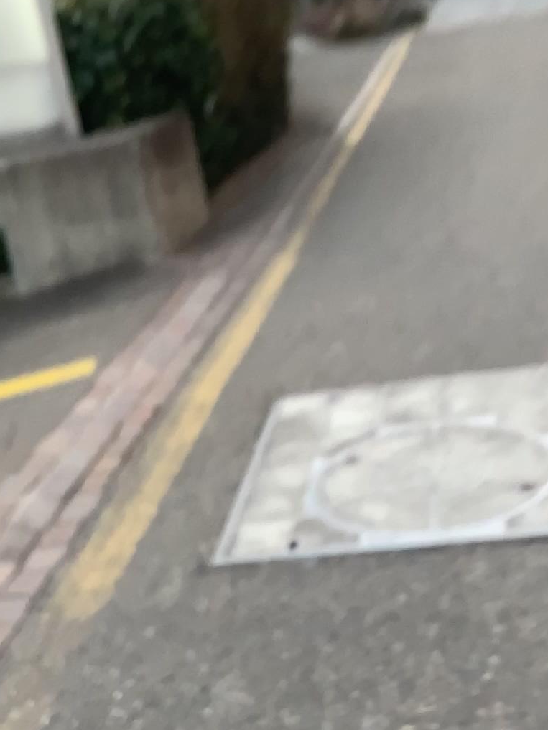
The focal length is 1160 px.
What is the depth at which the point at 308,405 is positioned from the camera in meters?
3.68

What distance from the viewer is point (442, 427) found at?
333 cm

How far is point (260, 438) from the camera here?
351 centimetres

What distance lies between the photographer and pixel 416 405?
139 inches

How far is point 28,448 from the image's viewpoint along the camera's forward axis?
3.72 meters

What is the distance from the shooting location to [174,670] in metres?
2.46

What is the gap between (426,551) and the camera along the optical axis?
2715mm

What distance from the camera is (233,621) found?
2594 mm

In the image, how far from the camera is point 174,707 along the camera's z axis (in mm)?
2338
